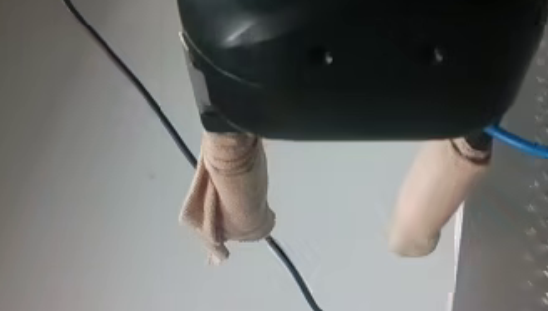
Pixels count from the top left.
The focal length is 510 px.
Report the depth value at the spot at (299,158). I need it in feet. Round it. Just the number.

5

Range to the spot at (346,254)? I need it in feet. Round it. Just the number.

4

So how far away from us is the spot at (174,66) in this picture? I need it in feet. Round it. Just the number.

5

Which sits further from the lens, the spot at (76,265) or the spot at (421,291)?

spot at (76,265)

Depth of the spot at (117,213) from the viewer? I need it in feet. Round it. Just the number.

5

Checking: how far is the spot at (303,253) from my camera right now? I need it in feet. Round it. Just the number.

4

